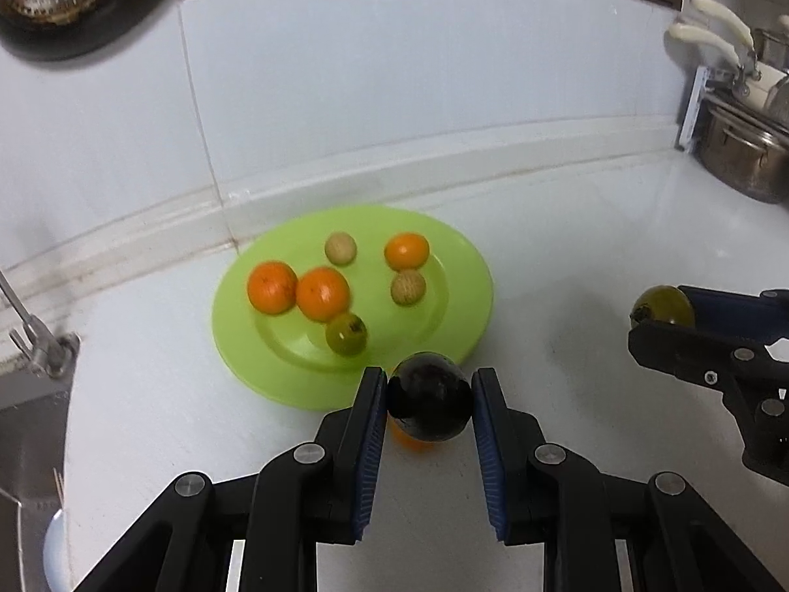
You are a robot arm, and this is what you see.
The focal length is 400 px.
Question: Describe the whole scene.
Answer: A green plate with small round orange, brown and green fruits sits on a white kitchen counter. Black gripper jaws in the foreground hold a dark round object, and another gripper on the right holds a green one. Part of a sink is on the left, and metal pots stand at the upper right.

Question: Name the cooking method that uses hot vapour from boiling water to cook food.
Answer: Steaming

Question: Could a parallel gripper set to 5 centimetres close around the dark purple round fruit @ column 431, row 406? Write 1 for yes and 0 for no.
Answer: 1

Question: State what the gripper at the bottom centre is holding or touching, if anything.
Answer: It is holding a dark, shiny round object that looks like a fruit.

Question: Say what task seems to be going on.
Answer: Moving fruit to or from a plate

